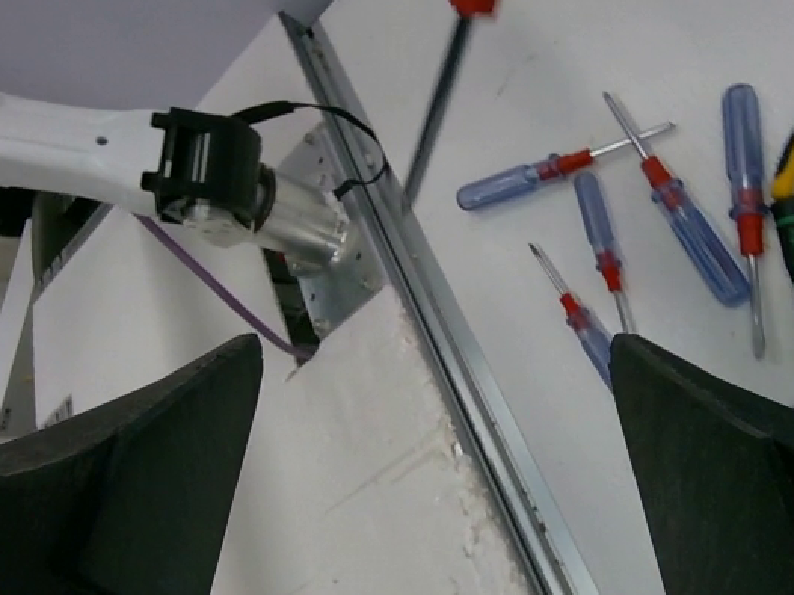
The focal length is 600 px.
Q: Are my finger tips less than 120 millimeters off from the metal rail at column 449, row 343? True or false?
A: false
